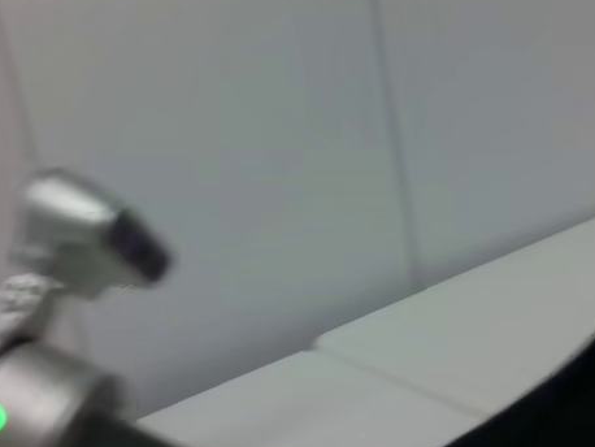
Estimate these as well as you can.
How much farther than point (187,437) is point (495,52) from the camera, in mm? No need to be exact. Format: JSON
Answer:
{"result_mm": 258}
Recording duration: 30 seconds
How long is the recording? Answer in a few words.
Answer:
30 seconds
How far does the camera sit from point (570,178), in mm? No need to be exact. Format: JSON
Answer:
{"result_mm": 1054}
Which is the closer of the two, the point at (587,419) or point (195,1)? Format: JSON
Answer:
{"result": "point at (587,419)"}
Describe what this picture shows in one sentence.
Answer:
A blurry, tilted view shows a silver metallic device with a dark end at the left, in front of a pale grey panelled wall and a white flat surface, with something black in the lower right corner.
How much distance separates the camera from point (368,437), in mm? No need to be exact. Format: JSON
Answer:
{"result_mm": 625}
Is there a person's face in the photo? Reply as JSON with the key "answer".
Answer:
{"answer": "no"}
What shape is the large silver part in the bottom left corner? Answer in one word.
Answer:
Cylindrical
